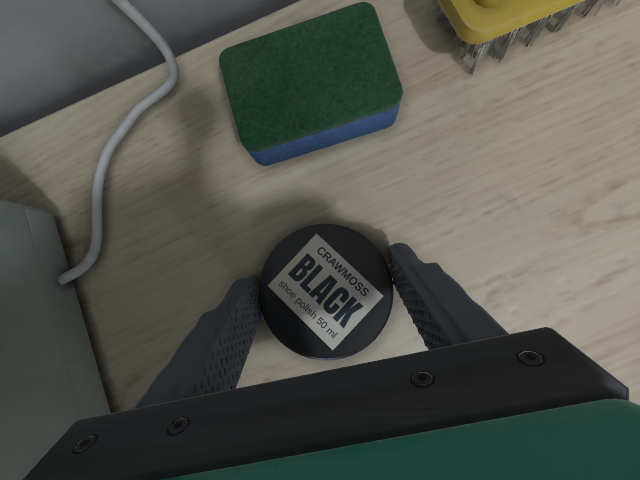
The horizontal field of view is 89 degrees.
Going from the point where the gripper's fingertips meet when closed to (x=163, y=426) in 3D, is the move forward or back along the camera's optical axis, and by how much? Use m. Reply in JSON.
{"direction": "back", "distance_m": 0.116}

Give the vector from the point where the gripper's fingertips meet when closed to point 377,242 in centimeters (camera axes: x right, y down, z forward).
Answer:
(3.4, -2.1, 1.6)

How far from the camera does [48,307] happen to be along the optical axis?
0.18 metres

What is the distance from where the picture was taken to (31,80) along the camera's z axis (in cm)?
21.8

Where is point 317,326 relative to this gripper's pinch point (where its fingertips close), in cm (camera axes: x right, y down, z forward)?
(-0.3, 2.4, -0.8)

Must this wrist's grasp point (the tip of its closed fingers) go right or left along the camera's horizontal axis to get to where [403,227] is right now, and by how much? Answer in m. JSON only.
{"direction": "right", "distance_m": 0.050}

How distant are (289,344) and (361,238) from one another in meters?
0.07

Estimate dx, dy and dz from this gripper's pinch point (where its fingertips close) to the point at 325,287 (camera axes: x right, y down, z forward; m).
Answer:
(0.001, 0.003, -0.006)

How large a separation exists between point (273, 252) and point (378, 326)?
7.0 cm

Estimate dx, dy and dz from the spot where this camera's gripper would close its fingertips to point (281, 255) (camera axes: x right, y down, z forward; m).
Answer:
(-0.023, -0.014, -0.001)

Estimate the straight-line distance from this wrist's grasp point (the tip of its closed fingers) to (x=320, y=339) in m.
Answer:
0.03

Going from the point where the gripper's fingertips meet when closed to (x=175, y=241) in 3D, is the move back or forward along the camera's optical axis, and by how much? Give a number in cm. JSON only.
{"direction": "forward", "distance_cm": 2.9}

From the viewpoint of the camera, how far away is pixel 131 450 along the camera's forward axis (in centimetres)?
6.4

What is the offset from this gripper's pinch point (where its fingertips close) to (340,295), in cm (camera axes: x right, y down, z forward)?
(0.9, 0.7, -0.7)

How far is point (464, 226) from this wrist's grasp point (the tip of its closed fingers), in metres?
0.09

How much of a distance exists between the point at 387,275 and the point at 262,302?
2.78 inches

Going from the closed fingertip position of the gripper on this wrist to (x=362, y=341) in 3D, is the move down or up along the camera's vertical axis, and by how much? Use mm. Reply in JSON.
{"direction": "down", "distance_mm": 31}

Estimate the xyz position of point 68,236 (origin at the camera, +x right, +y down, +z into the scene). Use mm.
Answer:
(-171, -2, 221)

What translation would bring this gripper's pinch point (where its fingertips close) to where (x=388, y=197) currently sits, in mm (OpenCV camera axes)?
(41, -49, 19)

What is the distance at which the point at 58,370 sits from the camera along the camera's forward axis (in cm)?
17.4
